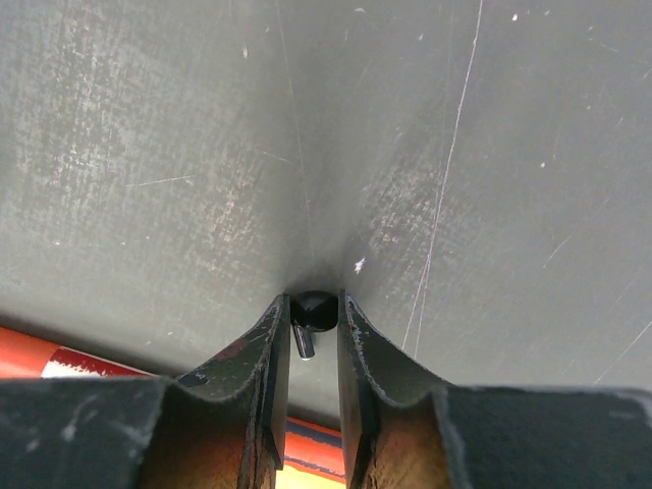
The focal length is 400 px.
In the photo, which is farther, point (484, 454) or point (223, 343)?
point (223, 343)

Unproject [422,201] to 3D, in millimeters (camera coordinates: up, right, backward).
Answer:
(16, 33, -135)

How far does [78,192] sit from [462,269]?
0.445 ft

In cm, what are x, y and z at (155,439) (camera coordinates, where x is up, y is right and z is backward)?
(-1.5, -1.3, -3.1)

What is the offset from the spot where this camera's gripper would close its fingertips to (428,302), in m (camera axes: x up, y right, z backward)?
(-0.001, 0.043, -0.003)

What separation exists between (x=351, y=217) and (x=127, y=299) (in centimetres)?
8.9

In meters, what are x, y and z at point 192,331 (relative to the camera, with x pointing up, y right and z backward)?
(-0.033, -0.052, -0.156)

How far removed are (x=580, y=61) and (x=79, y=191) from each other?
163 mm

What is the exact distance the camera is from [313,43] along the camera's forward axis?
0.376 ft

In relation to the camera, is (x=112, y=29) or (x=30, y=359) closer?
(x=112, y=29)

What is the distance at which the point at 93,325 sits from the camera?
6.04 inches

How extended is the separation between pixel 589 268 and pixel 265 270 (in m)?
0.120

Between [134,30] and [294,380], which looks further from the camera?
[294,380]

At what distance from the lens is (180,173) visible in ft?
0.425

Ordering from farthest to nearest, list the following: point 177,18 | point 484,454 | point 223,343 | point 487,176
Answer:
point 223,343 > point 487,176 > point 177,18 > point 484,454

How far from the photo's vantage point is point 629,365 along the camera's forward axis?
0.550 feet

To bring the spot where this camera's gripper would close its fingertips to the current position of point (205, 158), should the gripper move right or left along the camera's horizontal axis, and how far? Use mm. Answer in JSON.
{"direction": "left", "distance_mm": 35}

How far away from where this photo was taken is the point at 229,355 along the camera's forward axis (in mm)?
88

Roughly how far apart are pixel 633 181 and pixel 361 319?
106 mm

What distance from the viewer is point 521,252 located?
14.4 centimetres

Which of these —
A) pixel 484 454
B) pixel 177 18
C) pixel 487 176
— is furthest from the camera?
pixel 487 176

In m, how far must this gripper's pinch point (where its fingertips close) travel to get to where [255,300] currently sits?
0.023

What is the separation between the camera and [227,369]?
0.259ft

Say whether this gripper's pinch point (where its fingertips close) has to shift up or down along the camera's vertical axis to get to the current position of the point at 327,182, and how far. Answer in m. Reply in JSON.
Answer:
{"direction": "up", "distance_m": 0.042}

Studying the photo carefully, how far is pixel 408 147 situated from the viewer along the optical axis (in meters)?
0.128

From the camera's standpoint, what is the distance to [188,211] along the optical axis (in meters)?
0.135

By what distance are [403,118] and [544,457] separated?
0.359 ft
